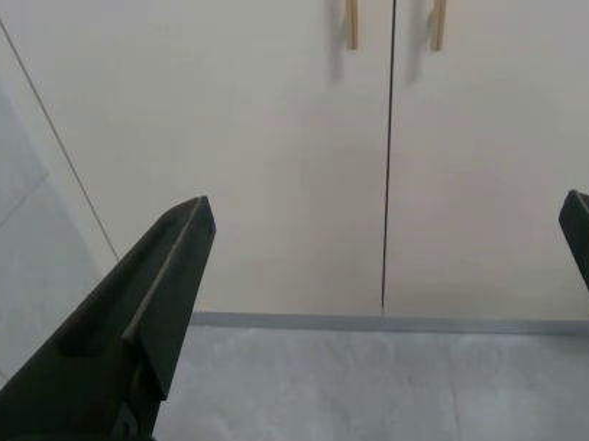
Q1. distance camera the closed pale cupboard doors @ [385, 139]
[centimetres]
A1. 54.6

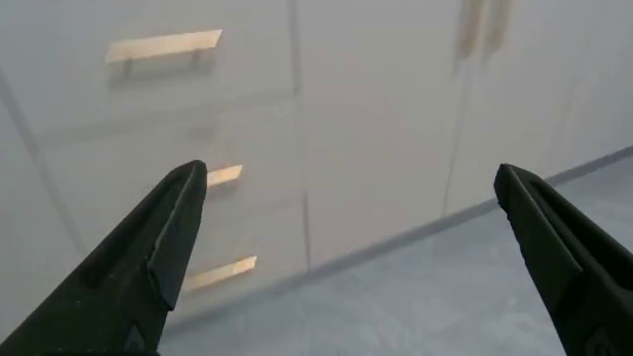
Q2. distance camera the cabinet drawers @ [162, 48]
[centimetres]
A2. 57.5

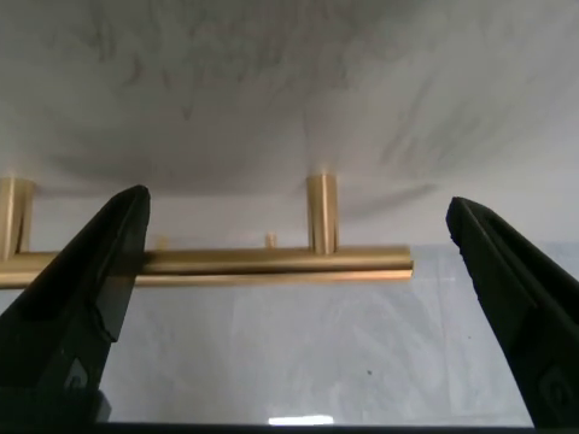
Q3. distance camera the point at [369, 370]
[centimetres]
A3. 55.9

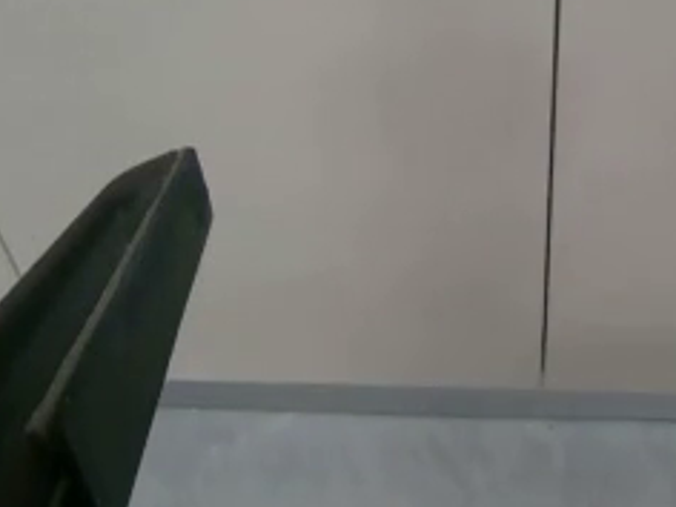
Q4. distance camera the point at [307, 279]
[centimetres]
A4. 71.0

